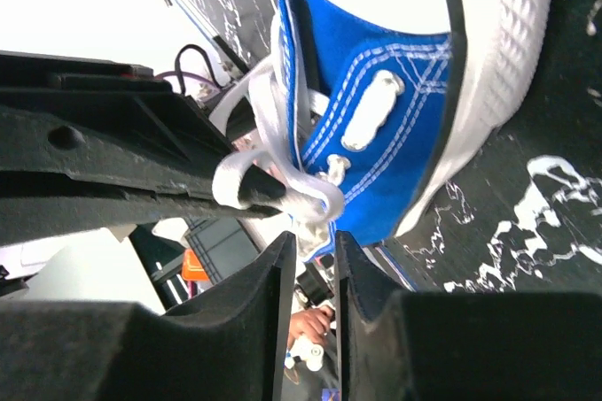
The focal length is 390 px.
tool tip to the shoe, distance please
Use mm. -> 66 mm
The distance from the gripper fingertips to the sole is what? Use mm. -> 100 mm
